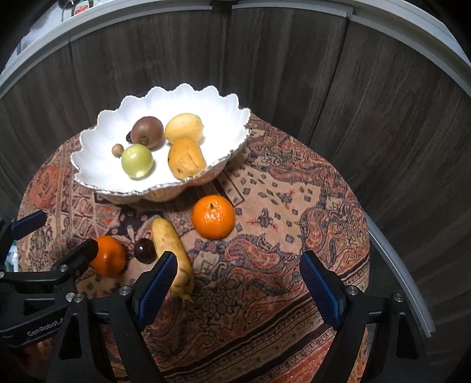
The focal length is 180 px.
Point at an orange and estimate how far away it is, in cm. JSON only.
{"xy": [213, 216], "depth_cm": 18.1}
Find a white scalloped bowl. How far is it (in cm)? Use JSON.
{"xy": [226, 132], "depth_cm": 27.7}
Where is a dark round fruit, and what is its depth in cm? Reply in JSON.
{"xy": [144, 250], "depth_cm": 16.7}
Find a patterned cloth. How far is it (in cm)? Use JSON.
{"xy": [252, 325], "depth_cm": 14.9}
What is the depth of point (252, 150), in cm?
28.7
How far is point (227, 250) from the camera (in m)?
0.20
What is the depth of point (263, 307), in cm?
16.0
